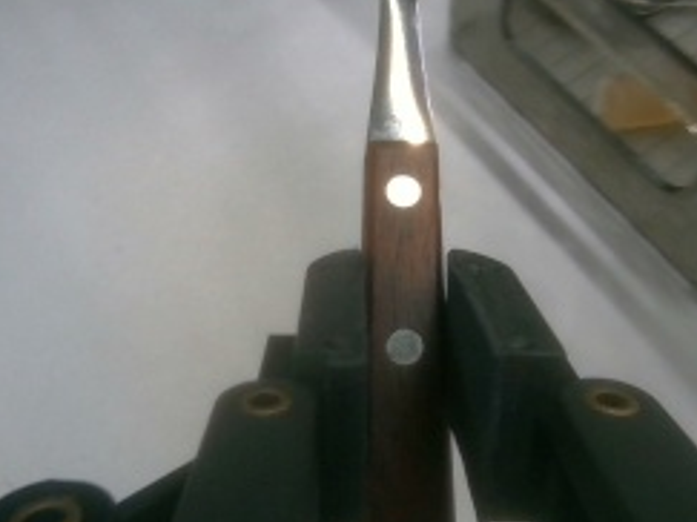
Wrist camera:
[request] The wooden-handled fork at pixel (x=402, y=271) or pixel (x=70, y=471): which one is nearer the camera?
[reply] The wooden-handled fork at pixel (x=402, y=271)
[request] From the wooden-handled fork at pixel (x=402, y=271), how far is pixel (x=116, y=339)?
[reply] 16.3cm
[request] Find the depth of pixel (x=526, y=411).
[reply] 7.0cm
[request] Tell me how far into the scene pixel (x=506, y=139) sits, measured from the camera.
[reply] 23.8cm
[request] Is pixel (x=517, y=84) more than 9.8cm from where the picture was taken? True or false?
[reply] True
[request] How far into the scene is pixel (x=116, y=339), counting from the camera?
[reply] 22.1cm
